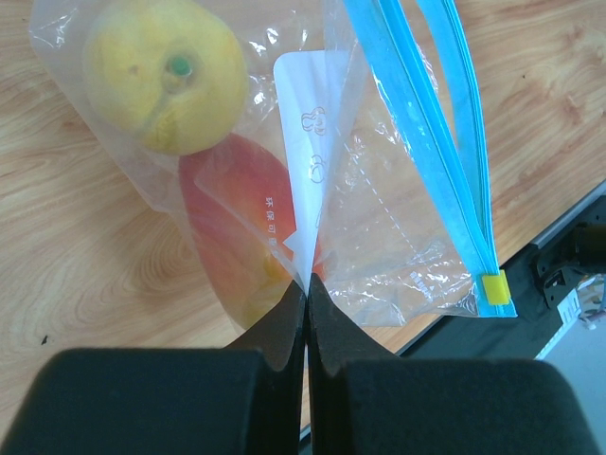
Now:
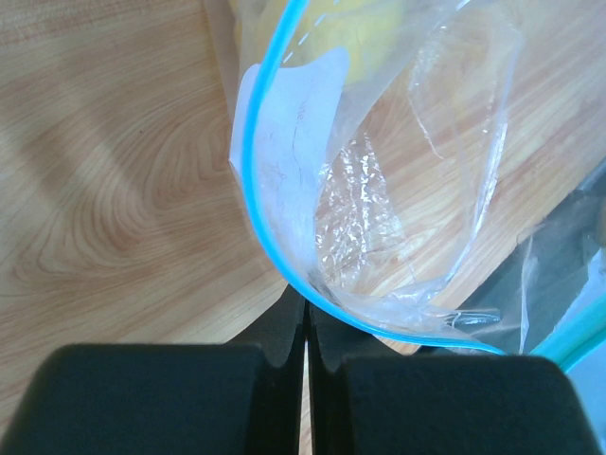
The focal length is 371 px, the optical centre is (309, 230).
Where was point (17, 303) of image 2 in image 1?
[111, 307]
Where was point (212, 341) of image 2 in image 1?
[214, 341]
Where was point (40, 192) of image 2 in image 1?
[126, 250]
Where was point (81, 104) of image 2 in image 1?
[148, 206]
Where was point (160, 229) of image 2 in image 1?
[185, 270]
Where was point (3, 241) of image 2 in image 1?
[108, 274]
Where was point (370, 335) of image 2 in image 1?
on the gripper
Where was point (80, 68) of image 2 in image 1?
[149, 189]
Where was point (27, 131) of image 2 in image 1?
[123, 221]
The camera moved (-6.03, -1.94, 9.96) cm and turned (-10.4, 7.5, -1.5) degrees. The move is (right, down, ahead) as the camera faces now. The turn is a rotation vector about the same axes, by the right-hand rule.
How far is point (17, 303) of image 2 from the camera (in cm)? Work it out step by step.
In image 1: (111, 307)
Lens distortion: small
With the camera's turn undone = (111, 307) rotated by (10.4, -7.5, 1.5) degrees = (47, 236)
Parallax in y = 236 - 303 = -67 px
Pixels from centre = 236 - 230 = 6 px
Depth = (focal length * move down - pixels from centre * move ahead) / parallax = (371 * (-1.94) - 6 * 9.96) / (-67) = (-719.74 - 59.76) / (-67) = -779.5 / (-67) = 11.6 cm
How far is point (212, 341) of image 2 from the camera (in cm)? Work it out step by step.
In image 1: (214, 341)
Lens distortion: small
With the camera's turn undone = (214, 341) rotated by (10.4, -7.5, 1.5) degrees = (163, 271)
Parallax in y = 271 - 341 = -70 px
Pixels from centre = 271 - 230 = 41 px
Depth = (focal length * move down - pixels from centre * move ahead) / parallax = (371 * (-1.94) - 41 * 9.96) / (-70) = (-719.74 - 408.36) / (-70) = -1128.1 / (-70) = 16.1 cm
